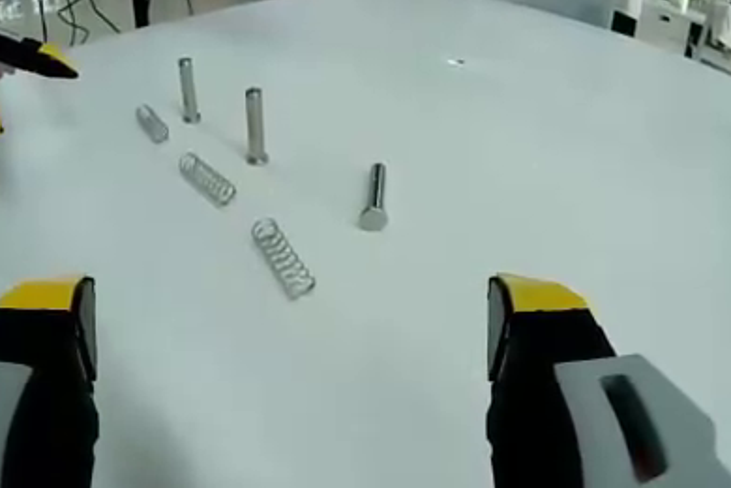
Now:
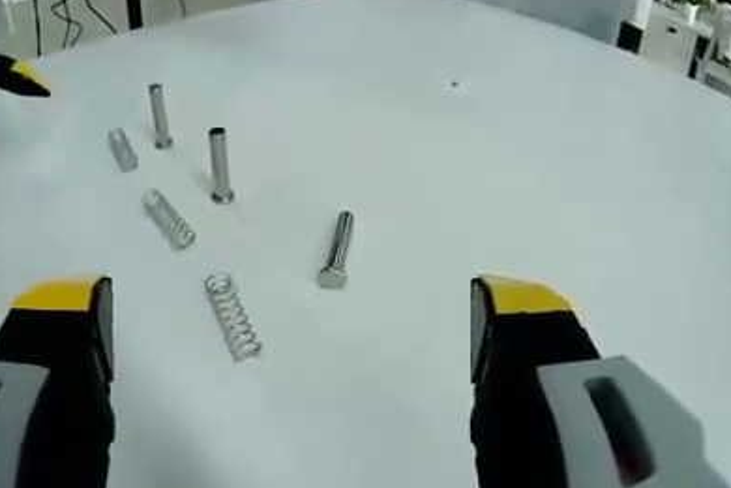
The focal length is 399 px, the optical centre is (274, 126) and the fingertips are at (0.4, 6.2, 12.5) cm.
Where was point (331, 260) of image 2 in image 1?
[372, 202]
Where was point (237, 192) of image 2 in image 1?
[270, 155]
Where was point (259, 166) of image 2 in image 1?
[288, 133]
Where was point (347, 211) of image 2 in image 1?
[379, 163]
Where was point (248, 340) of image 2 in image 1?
[302, 277]
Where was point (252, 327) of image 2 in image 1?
[304, 265]
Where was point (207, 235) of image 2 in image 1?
[247, 191]
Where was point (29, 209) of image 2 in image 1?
[61, 180]
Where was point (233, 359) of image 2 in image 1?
[286, 297]
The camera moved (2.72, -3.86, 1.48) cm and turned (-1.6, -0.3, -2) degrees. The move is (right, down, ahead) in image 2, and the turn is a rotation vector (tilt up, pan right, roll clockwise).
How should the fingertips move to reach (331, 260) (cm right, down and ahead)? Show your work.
Match in image 1: (372, 202)
Lens distortion: small
With the camera's turn undone = (372, 202) rotated by (1.6, 0.3, 2) degrees = (371, 194)
Disparity in y = 194 − 260 = -66 px
Pixels from centre = 194 − 126 = 68 px
Depth = (focal length × move down − pixels from centre × move ahead) ÷ disparity = (399 × (-3.86) − 68 × 1.48) ÷ (-66) = (-1540.14 − 100.64) ÷ (-66) = -1640.78 ÷ (-66) = 24.9 cm
Right of the camera ≈ 3.7 cm
Down from the camera ≈ 8.7 cm
From the fingertips = (right, down, depth) − fingertips = (3.7, 8.7, 24.9) − (0.4, 6.2, 12.5) = (3.3, 2.5, 12.4) cm
Is that point where the fingertips would close? no
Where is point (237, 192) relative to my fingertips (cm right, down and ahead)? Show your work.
Match in image 1: (270, 155)
Lens distortion: small
With the camera's turn undone = (270, 155) rotated by (1.6, 0.3, 2) degrees = (271, 144)
Disparity in y = 144 − 192 = -48 px
Pixels from centre = 144 − 126 = 18 px
Depth = (focal length × move down − pixels from centre × move ahead) ÷ disparity = (399 × (-3.86) − 18 × 1.48) ÷ (-48) = (-1540.14 − 26.64) ÷ (-48) = -1566.78 ÷ (-48) = 32.6 cm
Right of the camera = (x − centre x) × depth ÷ focal length = (237 − 274) × 32.6 ÷ 399 = -3.0 cm
Down from the camera = (y − centre y) × depth ÷ focal length = (192 − 126) × 32.6 ÷ 399 = 5.4 cm
From the fingertips = (right, down, depth) − fingertips = (-3.0, 5.4, 32.6) − (0.4, 6.2, 12.5) = (-3.4, -0.8, 20.1) cm
Is that point where the fingertips would close? no
